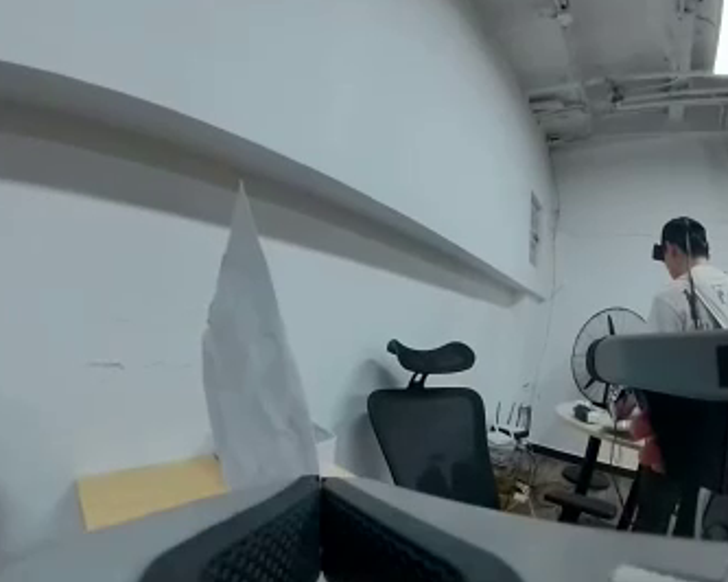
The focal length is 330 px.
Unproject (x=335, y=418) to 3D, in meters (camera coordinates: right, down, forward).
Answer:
(-0.095, 0.453, 1.109)

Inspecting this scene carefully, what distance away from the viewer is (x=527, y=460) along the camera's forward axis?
7.811ft

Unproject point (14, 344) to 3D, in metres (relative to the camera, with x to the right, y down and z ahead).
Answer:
(-0.643, 0.086, 0.409)

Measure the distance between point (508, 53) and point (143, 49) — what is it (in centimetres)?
288.7

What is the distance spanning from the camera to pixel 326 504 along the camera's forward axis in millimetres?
90

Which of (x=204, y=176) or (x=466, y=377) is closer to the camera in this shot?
(x=204, y=176)

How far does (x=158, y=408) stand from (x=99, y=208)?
45.8 centimetres

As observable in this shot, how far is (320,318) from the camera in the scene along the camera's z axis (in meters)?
1.03

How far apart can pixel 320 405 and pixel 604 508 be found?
1.00 meters

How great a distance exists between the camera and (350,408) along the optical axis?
117.1 centimetres

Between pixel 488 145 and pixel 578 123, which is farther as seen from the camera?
pixel 578 123

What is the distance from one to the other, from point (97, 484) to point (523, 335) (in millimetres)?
3412

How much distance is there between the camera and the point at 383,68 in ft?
3.34

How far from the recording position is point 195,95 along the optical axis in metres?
0.54

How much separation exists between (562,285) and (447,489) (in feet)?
10.09

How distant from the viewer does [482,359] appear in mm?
2243

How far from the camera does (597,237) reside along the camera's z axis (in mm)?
3226

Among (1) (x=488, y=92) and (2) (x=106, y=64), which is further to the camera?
(1) (x=488, y=92)

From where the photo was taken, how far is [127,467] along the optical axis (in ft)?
1.87

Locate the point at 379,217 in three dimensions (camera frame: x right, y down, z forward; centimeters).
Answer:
(5.5, -25.7, 115.3)

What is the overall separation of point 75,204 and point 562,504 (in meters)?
1.57

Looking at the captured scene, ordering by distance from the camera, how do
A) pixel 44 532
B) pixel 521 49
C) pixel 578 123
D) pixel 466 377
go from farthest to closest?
1. pixel 578 123
2. pixel 521 49
3. pixel 466 377
4. pixel 44 532

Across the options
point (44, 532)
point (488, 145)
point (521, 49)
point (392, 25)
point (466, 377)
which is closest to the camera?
point (44, 532)
